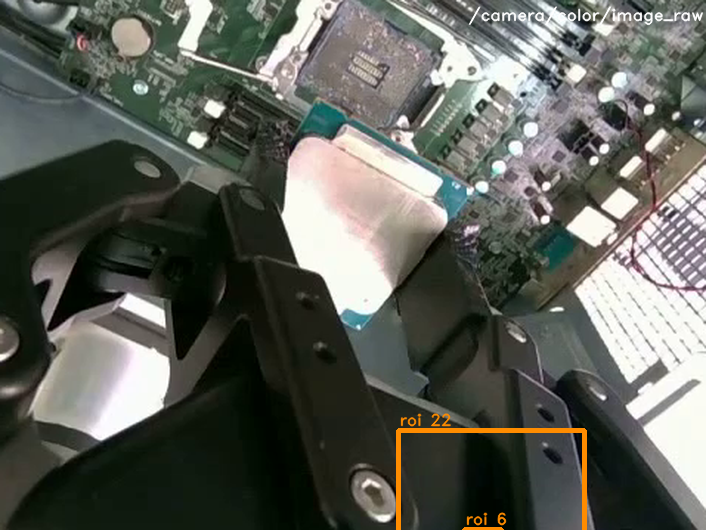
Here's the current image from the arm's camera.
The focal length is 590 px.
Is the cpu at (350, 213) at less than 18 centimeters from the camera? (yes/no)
Yes.
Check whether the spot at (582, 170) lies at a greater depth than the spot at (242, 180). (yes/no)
Yes.
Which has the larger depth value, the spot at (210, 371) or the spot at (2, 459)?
spot at (210, 371)
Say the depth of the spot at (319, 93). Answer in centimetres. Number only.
31.2
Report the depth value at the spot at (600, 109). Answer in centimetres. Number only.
32.4
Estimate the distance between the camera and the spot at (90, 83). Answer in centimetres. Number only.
30.6
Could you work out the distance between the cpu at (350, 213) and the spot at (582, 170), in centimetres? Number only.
24.1
